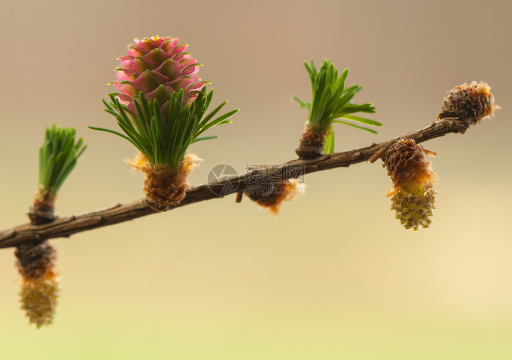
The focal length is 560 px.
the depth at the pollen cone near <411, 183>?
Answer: I'd estimate 0.063 metres.
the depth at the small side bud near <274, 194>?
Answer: I'd estimate 0.077 metres.
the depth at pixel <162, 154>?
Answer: I'd estimate 0.067 metres.
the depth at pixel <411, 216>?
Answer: I'd estimate 0.062 metres.
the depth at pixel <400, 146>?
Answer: I'd estimate 0.064 metres.
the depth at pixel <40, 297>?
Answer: I'd estimate 0.082 metres.
